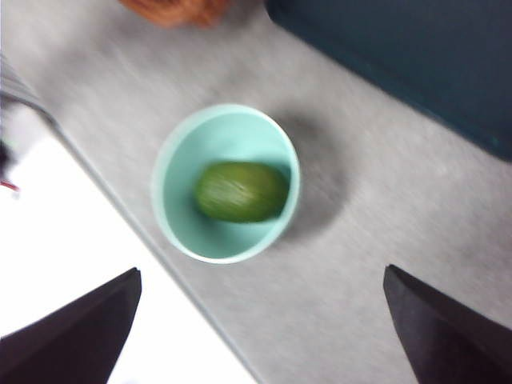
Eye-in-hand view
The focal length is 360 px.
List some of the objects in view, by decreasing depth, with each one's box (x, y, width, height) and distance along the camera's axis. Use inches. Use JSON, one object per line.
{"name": "mint green bowl", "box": [152, 105, 148, 159], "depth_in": 11.9}
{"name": "dark blue tray", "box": [267, 0, 245, 161], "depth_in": 10.6}
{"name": "green avocado", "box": [195, 162, 94, 60], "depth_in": 10.6}

